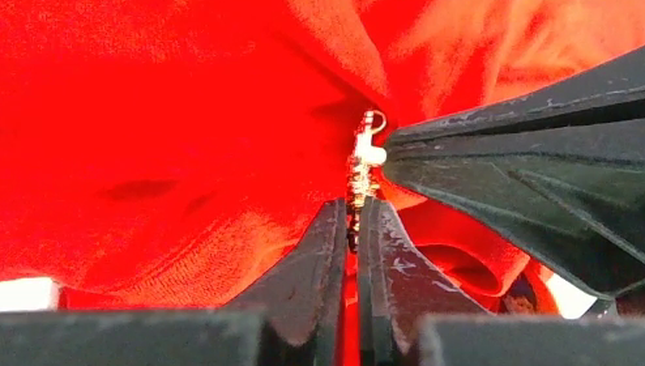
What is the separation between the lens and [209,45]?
0.155m

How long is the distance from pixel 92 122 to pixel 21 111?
0.053 feet

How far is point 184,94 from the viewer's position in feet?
0.518

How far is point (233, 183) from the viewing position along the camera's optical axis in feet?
0.537

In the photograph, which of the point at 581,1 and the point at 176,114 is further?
the point at 581,1

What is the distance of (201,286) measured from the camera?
0.168 m

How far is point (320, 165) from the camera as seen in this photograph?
6.52 inches

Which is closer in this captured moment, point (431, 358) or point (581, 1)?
point (431, 358)

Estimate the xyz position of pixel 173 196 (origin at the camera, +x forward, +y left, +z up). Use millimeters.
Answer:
(159, 41, -3)

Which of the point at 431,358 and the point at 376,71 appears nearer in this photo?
the point at 431,358

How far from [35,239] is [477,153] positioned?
0.110 metres

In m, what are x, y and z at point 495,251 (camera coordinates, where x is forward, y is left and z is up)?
(0.212, -0.066, -0.026)

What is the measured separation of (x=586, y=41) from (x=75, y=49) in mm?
303

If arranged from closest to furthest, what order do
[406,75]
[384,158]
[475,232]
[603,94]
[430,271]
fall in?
[430,271]
[603,94]
[384,158]
[475,232]
[406,75]

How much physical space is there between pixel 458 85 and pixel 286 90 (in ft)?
0.388

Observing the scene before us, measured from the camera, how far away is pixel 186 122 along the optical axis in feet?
0.522

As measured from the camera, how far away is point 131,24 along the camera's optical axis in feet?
0.487

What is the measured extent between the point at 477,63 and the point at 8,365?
0.819 ft

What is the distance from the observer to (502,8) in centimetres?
26.3

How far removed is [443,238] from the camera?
0.207 metres

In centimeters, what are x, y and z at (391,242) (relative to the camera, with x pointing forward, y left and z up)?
(10.7, -1.3, -1.1)

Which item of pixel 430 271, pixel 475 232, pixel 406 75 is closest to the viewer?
pixel 430 271

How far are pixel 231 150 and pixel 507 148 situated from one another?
7.6 centimetres
